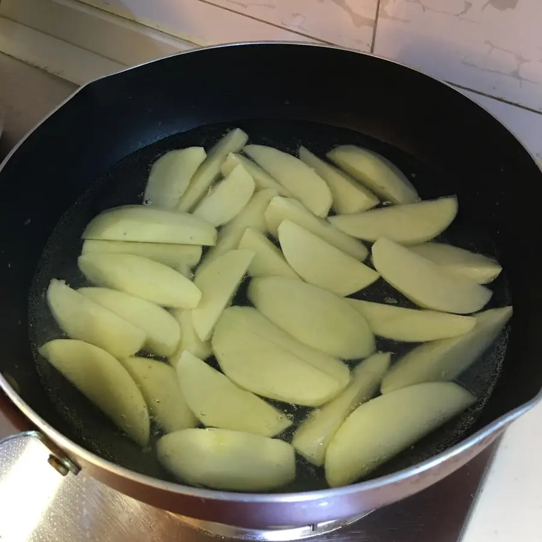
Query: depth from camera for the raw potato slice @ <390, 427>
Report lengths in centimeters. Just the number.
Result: 38.8
